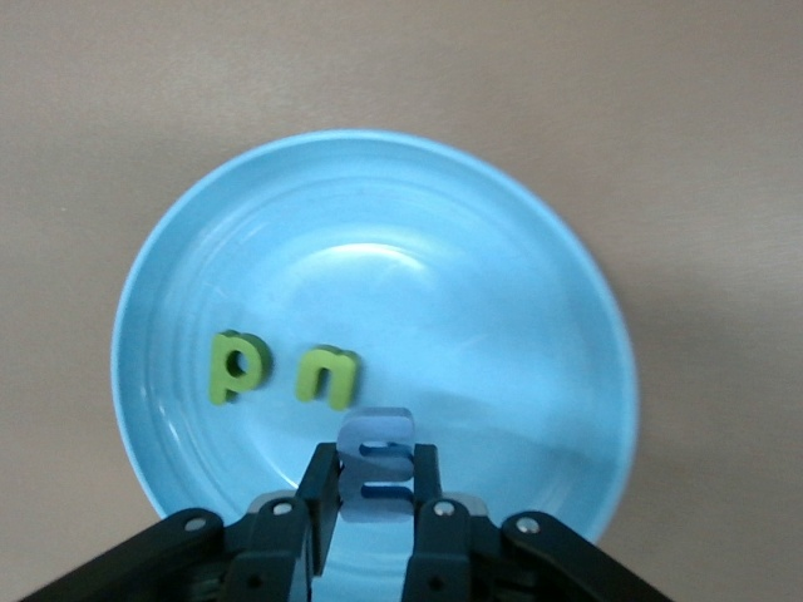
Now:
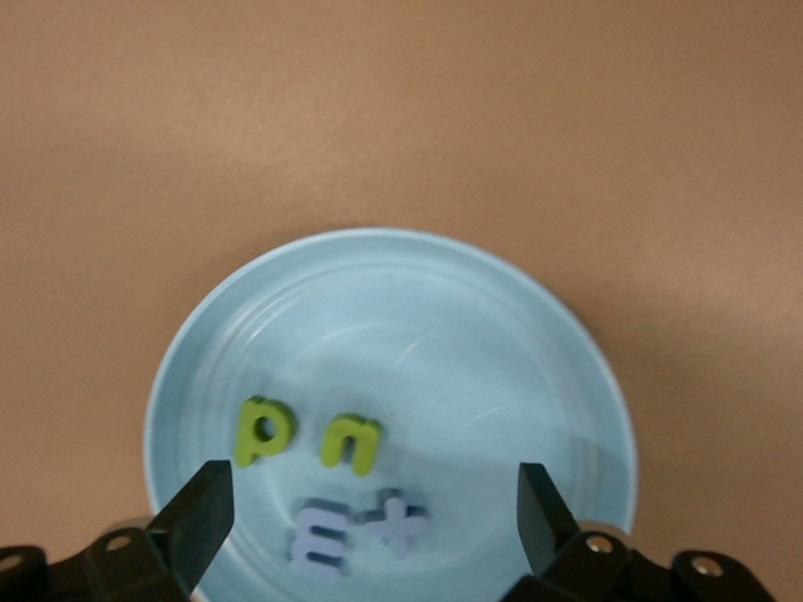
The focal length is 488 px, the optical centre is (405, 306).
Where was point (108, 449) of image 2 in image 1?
[83, 390]
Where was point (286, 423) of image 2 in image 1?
[259, 357]
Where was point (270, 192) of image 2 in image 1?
[235, 107]
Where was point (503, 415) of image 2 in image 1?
[491, 344]
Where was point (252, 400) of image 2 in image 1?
[224, 334]
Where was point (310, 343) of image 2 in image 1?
[282, 269]
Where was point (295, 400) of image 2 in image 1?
[269, 333]
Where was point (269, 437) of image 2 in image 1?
[242, 372]
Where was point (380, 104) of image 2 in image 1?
[350, 2]
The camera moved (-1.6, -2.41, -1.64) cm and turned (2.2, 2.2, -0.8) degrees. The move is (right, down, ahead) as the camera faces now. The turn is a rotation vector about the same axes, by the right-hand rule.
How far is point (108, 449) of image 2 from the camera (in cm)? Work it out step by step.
In image 1: (83, 390)
Lens distortion: small
Without the rotation = (83, 390) rotated by (-2.2, -2.2, 0.8) degrees = (52, 407)
Shift in x = 52 − 108 = -56 px
Pixels from centre = 52 − 405 = -353 px
Depth = (focal length × move right − pixels from centre × move ahead) / shift = (488 × (-1.6) − (-353) × (-1.64)) / (-56) = (-780.8 − 578.92) / (-56) = -1359.72 / (-56) = 24.3 cm
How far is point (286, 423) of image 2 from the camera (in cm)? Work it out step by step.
In image 1: (259, 357)
Lens distortion: small
Without the rotation = (259, 357) rotated by (-2.2, -2.2, 0.8) degrees = (237, 375)
Shift in x = 237 − 286 = -49 px
Pixels from centre = 237 − 405 = -168 px
Depth = (focal length × move right − pixels from centre × move ahead) / shift = (488 × (-1.6) − (-168) × (-1.64)) / (-49) = (-780.8 − 275.52) / (-49) = -1056.32 / (-49) = 21.6 cm
